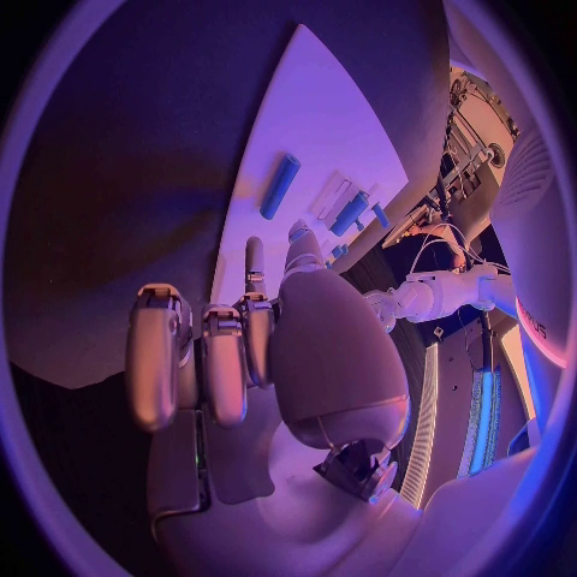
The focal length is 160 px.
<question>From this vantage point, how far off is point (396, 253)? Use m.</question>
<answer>2.214</answer>
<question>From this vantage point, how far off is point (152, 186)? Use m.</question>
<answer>0.075</answer>
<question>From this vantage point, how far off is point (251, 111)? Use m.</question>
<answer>0.076</answer>
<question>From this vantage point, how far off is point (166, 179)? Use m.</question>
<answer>0.079</answer>
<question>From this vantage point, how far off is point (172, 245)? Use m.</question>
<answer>0.121</answer>
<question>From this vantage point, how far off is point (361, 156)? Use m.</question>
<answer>0.153</answer>
